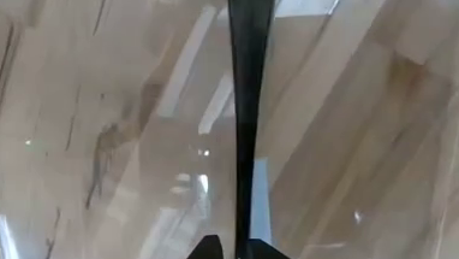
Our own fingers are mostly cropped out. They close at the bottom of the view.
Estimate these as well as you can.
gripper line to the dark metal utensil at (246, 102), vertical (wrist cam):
Up by 3.8 centimetres.
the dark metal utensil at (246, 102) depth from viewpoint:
11.7 centimetres.
